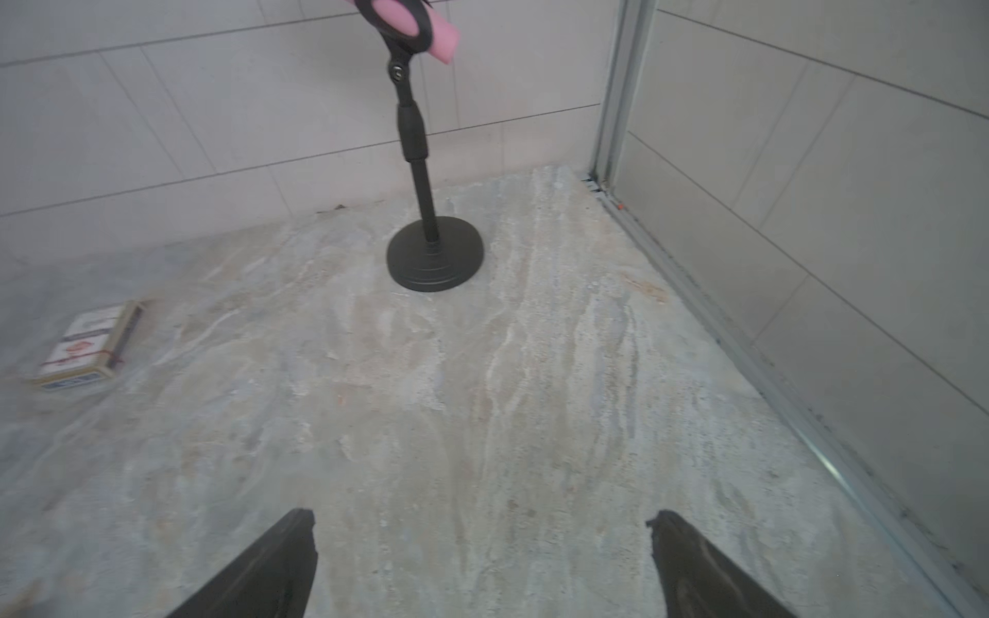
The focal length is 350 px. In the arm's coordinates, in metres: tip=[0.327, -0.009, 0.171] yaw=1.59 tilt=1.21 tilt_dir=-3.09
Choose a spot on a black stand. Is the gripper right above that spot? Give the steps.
Black stand: pixel (438, 247)
Spot straight below the gripper: (505, 606)
Error right in the image ≈ -0.066 m
Error up in the image ≈ 0.315 m
Image right, in the arm's axes = (cos(yaw), sin(yaw)) = (cos(1.59), sin(1.59)) = (-0.019, 1.000)
Image up, in the arm's axes = (-sin(yaw), cos(yaw)) = (-1.000, -0.019)
Move = error right * image right + error up * image up = -0.066 * (-0.019, 1.000) + 0.315 * (-1.000, -0.019) = (-0.314, -0.072) m
Goal = tip + move = (0.327, -0.009) + (-0.314, -0.072) = (0.013, -0.081) m
Distance to move = sqrt((-0.314)^2 + (-0.072)^2) = 0.322 m
Lined up (within 0.02 m)? 0.322 >= 0.02, so no
